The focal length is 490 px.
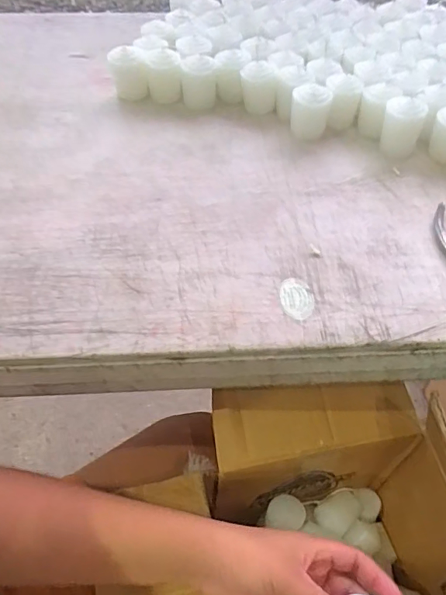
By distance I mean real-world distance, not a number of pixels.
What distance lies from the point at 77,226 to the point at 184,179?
0.362 ft

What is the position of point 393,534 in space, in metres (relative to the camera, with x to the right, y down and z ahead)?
(0.190, 0.264, 0.517)

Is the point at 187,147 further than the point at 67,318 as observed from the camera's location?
Yes

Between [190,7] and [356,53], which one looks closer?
[356,53]

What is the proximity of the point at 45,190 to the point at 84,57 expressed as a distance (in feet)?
0.876

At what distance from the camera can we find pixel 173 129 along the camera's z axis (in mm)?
547

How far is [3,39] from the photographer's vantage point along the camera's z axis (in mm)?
673

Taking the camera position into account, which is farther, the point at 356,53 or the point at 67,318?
the point at 356,53

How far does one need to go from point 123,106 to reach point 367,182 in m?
0.278

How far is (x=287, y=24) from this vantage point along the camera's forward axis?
0.596 m

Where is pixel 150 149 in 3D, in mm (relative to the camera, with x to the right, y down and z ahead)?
(-71, -144, 516)

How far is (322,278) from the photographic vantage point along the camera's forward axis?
39.8 cm

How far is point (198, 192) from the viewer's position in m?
0.463

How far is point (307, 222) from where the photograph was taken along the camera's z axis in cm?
44.5

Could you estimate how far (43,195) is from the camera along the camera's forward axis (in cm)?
45.7

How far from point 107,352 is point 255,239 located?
0.159 m

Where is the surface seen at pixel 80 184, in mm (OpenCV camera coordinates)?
(-129, -100, 470)

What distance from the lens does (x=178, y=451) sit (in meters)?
0.510

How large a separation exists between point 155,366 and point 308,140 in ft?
1.007

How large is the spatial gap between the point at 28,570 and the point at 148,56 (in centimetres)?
49.8

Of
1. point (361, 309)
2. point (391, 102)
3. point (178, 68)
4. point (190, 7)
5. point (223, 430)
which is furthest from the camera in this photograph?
point (190, 7)

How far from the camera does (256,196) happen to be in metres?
0.460

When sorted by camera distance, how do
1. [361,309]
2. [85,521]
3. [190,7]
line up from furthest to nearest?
[190,7] > [361,309] > [85,521]
